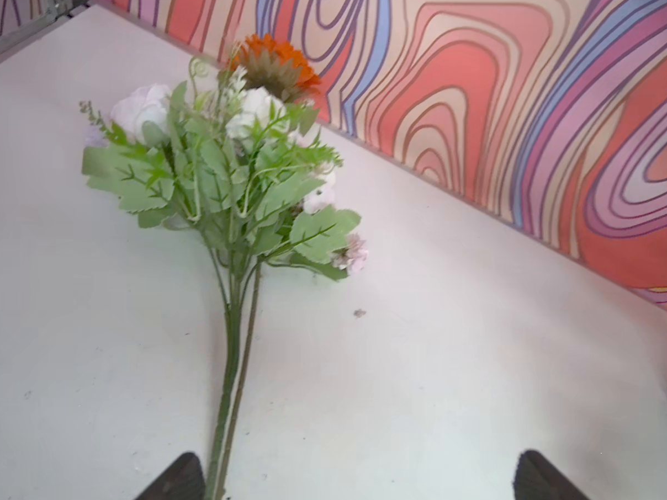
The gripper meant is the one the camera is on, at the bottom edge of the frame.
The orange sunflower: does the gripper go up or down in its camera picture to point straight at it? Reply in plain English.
Shift up.
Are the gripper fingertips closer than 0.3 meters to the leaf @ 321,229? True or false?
true
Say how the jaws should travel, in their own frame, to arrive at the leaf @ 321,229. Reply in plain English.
You'd move 0.030 meters left, 0.031 meters down and 0.236 meters forward.
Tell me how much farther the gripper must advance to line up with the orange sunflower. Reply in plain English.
About 0.369 meters.
